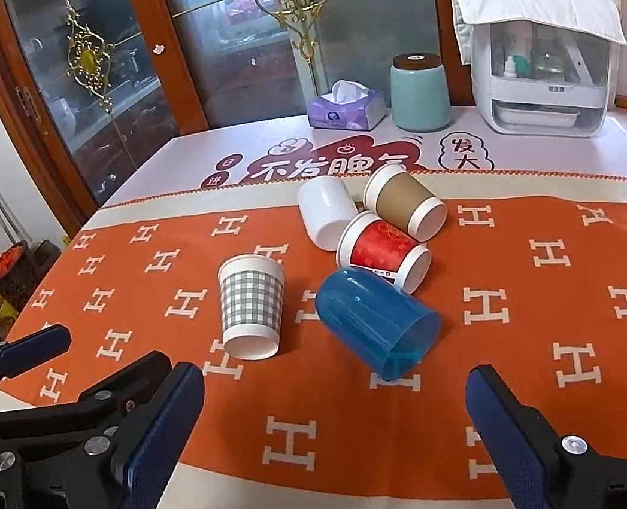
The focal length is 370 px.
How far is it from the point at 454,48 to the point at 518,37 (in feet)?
0.778

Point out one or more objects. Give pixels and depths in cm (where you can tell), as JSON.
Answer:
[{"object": "red paper cup", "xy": [382, 252], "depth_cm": 41.2}, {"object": "brown paper cup", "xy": [404, 201], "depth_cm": 47.8}, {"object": "blue plastic cup", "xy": [376, 321]}, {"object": "white cup", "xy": [326, 212], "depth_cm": 48.7}, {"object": "grey checked paper cup", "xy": [251, 304], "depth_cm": 39.3}]

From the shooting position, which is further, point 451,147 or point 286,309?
point 451,147

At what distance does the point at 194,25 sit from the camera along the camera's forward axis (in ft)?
2.998

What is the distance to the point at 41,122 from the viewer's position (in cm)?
128.3

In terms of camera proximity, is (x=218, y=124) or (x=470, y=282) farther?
(x=218, y=124)

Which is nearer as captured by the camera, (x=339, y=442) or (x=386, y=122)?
(x=339, y=442)

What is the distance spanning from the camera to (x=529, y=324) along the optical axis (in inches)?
13.89

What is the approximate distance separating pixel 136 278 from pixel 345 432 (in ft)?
1.301

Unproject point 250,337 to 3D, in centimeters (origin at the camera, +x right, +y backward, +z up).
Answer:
(-6.6, -37.2, -8.6)

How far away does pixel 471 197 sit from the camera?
1.826 feet

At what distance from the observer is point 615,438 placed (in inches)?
8.98

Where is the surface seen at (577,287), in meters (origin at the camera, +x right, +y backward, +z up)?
(0.334, -0.379, -0.038)

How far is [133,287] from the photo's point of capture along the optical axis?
512mm

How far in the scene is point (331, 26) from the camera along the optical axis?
2.763ft

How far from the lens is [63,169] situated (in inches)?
58.72

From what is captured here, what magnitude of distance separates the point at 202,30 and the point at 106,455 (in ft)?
3.782

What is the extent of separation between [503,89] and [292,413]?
72.4cm
